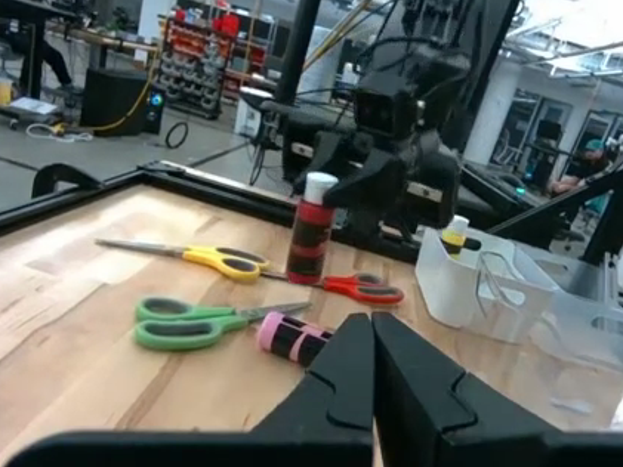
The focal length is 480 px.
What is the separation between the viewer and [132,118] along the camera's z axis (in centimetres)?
424.2

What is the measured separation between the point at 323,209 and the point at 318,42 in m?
0.91

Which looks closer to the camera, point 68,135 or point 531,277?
point 531,277

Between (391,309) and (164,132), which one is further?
(164,132)

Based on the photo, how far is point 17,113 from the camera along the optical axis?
3.67 m

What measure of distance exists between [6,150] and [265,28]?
7.840ft

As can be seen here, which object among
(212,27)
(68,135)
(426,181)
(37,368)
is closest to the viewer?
(37,368)

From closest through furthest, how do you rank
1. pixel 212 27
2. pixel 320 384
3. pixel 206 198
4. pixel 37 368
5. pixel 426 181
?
1. pixel 320 384
2. pixel 37 368
3. pixel 426 181
4. pixel 206 198
5. pixel 212 27

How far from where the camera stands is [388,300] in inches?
22.46

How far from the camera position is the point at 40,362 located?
336 mm

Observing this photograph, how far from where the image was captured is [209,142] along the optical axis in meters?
4.53

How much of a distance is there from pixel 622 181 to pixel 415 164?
0.41m

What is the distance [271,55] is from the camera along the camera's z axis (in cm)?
440.8

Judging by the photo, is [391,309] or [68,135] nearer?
[391,309]

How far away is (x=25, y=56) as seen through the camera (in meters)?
3.73

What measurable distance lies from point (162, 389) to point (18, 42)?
4.29m

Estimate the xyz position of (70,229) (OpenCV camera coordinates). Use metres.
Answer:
(-0.269, -0.004, 0.543)

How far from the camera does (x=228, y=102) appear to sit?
199.66 inches

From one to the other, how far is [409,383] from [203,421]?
0.28 meters

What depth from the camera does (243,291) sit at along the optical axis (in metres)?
0.51

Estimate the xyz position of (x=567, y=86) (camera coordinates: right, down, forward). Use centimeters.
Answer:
(223.2, -128.3, 411.8)

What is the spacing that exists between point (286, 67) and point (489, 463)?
1.15 meters

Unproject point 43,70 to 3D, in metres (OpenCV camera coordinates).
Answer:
(-2.179, -1.331, 4.002)
